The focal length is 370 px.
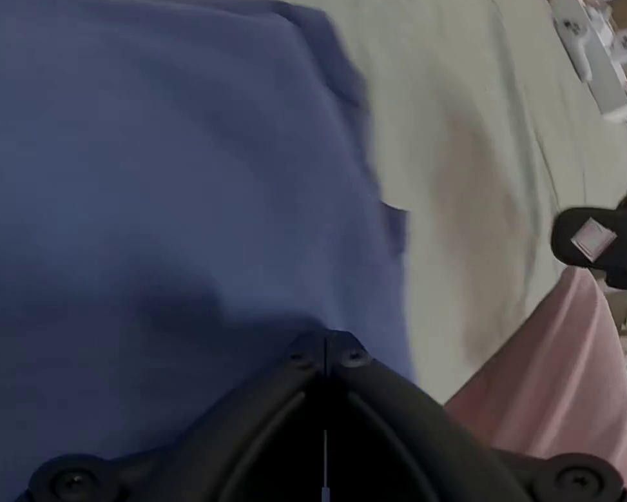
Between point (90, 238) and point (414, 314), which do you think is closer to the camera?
point (90, 238)

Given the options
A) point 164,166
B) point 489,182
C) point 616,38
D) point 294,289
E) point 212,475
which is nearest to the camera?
point 212,475

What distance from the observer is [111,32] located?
3.97 inches

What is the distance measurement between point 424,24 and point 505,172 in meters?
0.119

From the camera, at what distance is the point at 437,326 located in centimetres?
17.1

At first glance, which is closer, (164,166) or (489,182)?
(164,166)

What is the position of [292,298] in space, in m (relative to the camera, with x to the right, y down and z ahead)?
(-0.007, 0.017, 0.128)

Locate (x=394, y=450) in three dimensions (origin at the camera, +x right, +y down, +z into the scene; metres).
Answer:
(0.015, 0.040, 0.066)

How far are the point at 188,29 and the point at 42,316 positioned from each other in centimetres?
11.1

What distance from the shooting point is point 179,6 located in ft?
0.378

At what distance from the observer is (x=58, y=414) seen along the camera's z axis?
8.4cm

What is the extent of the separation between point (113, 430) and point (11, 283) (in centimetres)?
5.1

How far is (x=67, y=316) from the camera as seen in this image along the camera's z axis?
0.293ft

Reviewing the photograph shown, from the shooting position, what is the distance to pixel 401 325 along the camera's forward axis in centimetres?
15.5

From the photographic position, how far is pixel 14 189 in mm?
82

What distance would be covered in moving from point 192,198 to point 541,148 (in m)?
0.302

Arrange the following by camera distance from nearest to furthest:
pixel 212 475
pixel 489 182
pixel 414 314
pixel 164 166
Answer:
pixel 212 475 → pixel 164 166 → pixel 414 314 → pixel 489 182

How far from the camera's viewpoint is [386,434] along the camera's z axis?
7.0 cm

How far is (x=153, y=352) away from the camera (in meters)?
0.102

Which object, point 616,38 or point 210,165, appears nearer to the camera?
point 210,165

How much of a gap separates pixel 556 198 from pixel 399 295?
0.222m

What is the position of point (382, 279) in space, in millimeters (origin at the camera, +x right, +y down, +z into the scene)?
(28, 12, 149)
